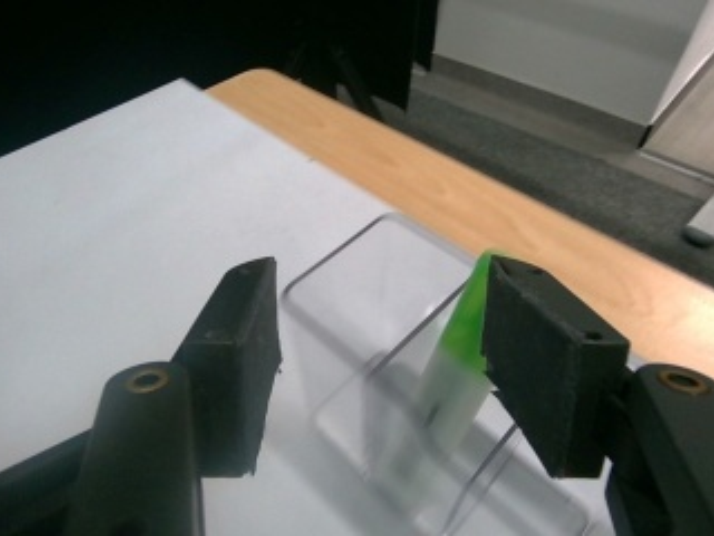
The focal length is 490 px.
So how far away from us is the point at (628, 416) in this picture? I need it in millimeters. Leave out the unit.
68
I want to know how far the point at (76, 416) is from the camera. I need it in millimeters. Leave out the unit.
245
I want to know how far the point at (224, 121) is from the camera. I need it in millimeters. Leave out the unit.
431
